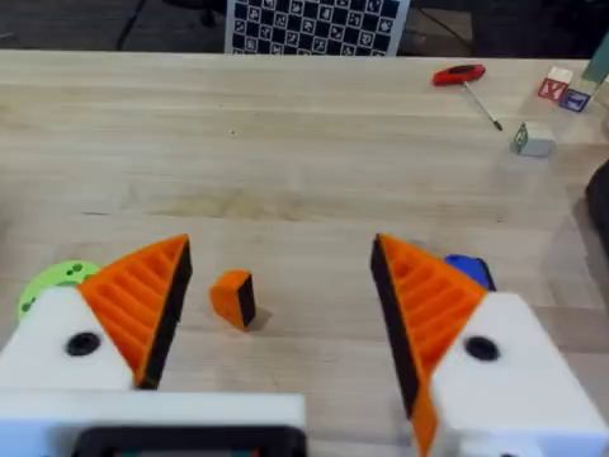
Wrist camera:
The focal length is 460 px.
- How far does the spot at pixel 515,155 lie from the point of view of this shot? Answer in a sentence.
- It's 59.9 centimeters away.
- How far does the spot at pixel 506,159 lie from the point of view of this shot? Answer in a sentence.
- It's 59.5 centimeters away.
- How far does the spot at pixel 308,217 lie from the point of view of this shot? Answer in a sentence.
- It's 53.2 centimeters away.
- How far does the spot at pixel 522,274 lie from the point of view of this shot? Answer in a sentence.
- It's 50.0 centimeters away.
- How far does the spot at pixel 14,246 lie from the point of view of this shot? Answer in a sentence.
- It's 49.2 centimeters away.
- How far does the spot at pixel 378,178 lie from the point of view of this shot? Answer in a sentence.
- It's 56.9 centimeters away.
